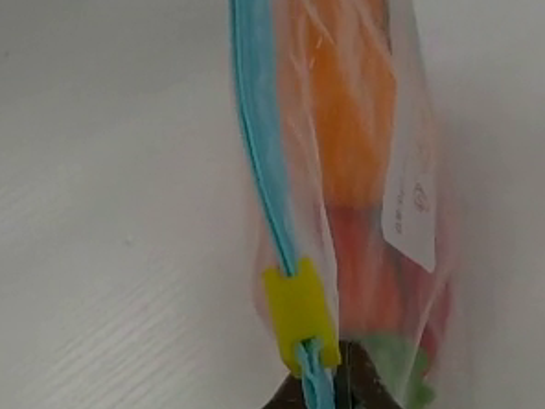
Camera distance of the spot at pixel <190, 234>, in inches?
12.1 in
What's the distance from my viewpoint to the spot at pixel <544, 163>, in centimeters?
29.9 cm
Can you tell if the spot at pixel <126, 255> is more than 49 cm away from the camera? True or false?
False
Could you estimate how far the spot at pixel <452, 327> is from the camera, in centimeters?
27.0 cm
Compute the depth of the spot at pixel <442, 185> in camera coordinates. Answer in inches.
11.9 in
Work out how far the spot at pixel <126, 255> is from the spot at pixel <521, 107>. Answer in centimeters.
18.3 cm
